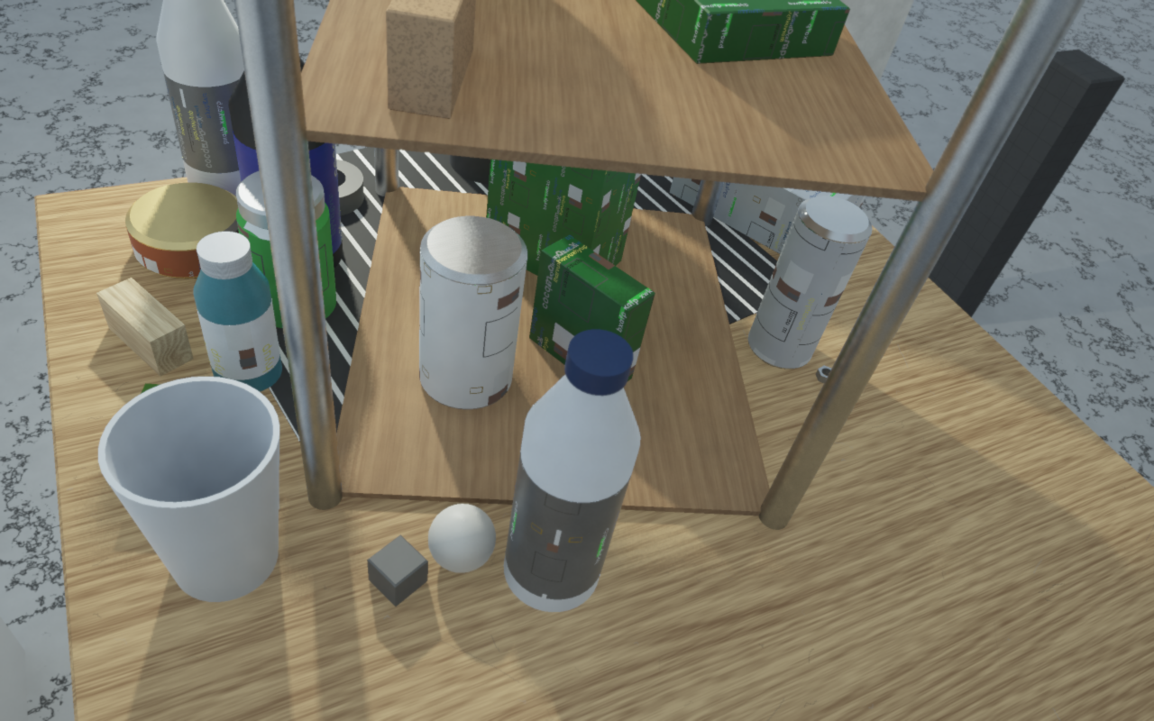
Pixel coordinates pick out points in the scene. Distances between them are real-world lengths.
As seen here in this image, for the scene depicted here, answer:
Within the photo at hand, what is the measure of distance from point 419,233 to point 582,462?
0.377 m

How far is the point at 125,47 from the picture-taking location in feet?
7.206

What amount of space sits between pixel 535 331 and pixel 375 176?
9.13 inches

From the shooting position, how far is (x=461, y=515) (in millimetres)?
484

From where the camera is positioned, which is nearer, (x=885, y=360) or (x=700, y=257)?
(x=885, y=360)

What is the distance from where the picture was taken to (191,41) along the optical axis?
0.599 meters

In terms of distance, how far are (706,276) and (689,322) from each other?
0.214 ft

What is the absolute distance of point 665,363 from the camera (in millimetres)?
643

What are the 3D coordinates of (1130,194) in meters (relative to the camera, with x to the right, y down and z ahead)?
(1.590, -0.478, 2.409)

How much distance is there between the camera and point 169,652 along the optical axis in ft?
1.461

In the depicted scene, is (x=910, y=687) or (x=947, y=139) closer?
(x=910, y=687)

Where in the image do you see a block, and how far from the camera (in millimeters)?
(145, 326), 559 millimeters

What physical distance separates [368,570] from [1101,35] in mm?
3815

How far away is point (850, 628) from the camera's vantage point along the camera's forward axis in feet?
1.681

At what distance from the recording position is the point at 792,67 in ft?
1.477

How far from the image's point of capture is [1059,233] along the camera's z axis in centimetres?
220.2

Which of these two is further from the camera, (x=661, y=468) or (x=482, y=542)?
(x=661, y=468)

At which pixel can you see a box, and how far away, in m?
(585,299), 0.573 m

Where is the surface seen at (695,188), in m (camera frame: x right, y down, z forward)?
(0.113, -0.163, 0.795)
